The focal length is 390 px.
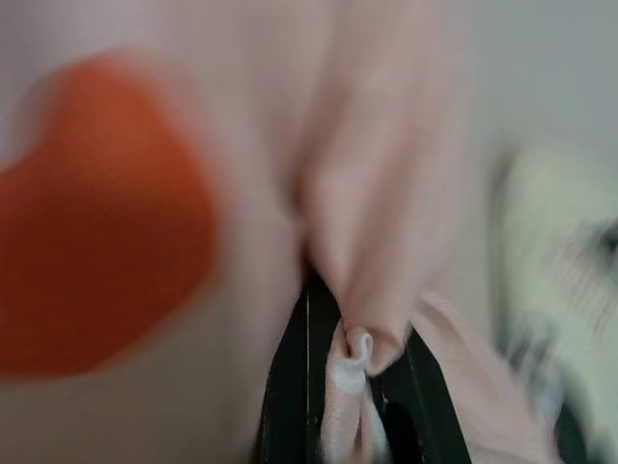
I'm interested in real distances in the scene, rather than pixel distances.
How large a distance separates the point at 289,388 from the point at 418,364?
2.4 centimetres

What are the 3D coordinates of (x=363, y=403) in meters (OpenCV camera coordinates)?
(0.009, 0.029, 0.065)

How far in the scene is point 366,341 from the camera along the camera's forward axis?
70 millimetres

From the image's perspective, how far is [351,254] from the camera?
0.078 m

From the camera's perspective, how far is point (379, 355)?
7.0cm

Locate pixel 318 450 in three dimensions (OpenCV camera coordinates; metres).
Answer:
(0.001, 0.035, 0.061)

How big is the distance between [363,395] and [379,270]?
2.3 cm

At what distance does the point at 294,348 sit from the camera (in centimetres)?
7.0

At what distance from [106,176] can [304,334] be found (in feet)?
0.214

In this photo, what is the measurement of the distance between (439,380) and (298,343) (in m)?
0.026

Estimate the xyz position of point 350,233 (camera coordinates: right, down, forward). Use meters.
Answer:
(0.008, 0.001, 0.079)

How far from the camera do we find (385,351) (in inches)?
2.76

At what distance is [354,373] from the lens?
67mm

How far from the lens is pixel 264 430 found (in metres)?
0.062

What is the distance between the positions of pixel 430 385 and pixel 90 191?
0.089 metres

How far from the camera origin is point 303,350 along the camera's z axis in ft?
0.228

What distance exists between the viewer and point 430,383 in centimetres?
6.9
